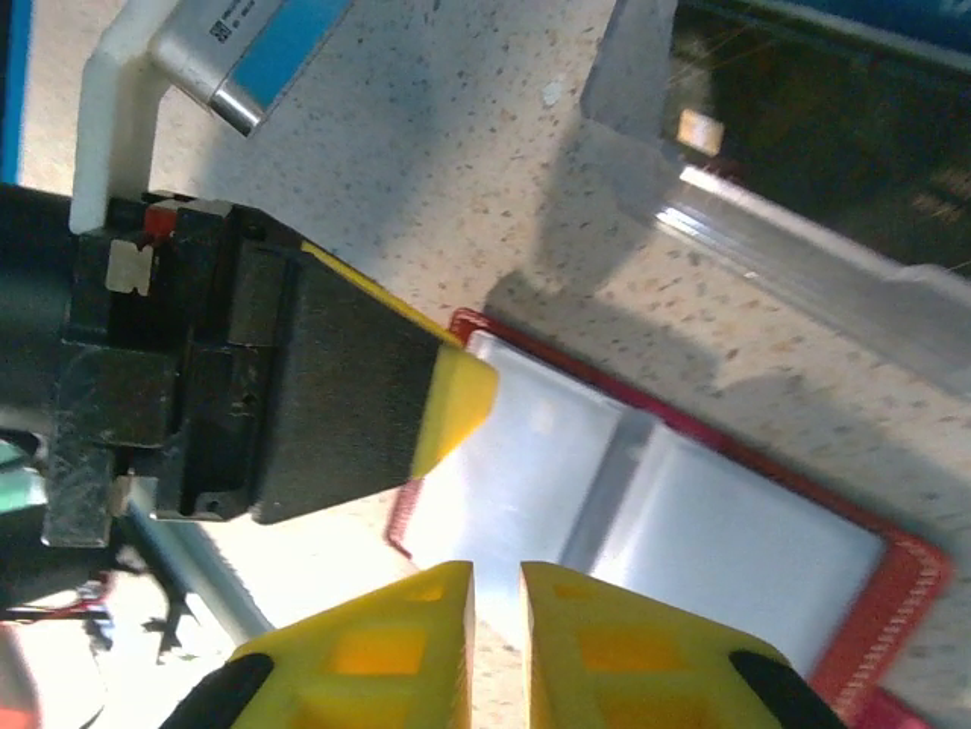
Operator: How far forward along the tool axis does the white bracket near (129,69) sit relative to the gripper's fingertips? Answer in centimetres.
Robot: 5.9 centimetres
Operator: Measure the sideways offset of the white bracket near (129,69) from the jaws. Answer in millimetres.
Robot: 71 millimetres to the left
